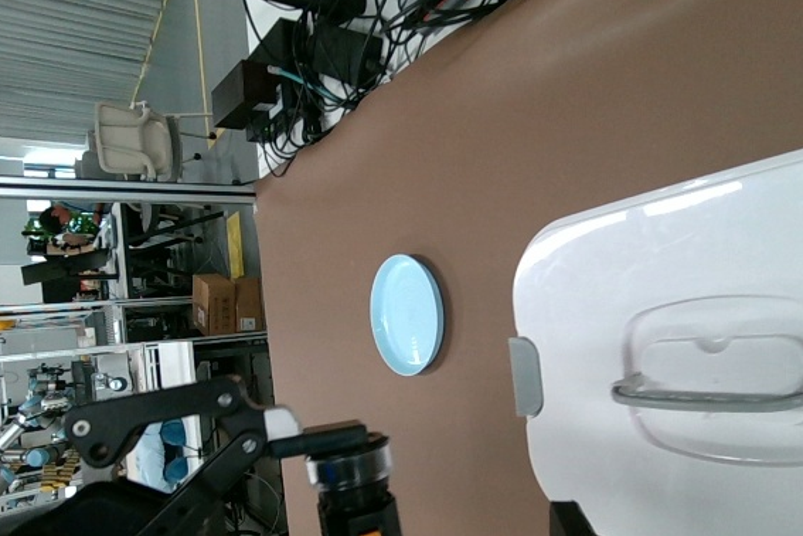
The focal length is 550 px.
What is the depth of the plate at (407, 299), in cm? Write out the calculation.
Real size ≈ 18.4 cm
Edge pixels: (407, 255), (407, 375)
Apparent size = 375 - 255 = 120 px
Depth = focal length × real size / apparent size = 550 × 18.4 / 120 = 84.3 cm
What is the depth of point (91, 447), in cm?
19.1
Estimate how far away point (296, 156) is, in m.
1.167
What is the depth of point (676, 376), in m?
0.346
